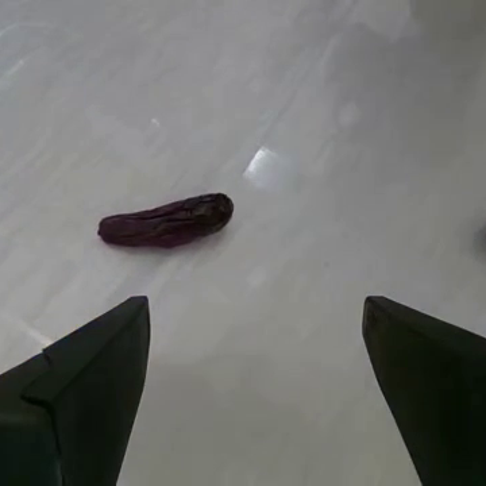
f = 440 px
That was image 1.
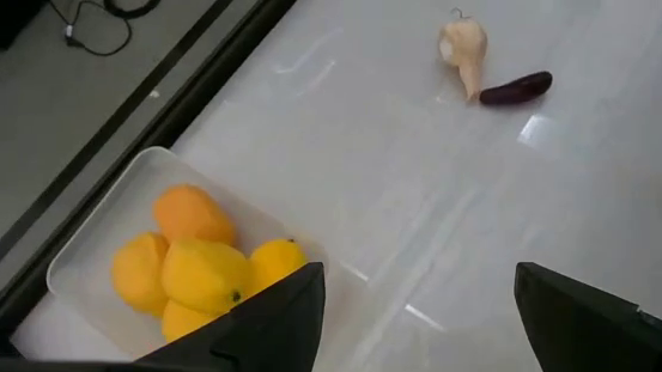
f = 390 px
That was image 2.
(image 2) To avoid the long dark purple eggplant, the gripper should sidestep left.
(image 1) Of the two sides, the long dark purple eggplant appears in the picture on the left.
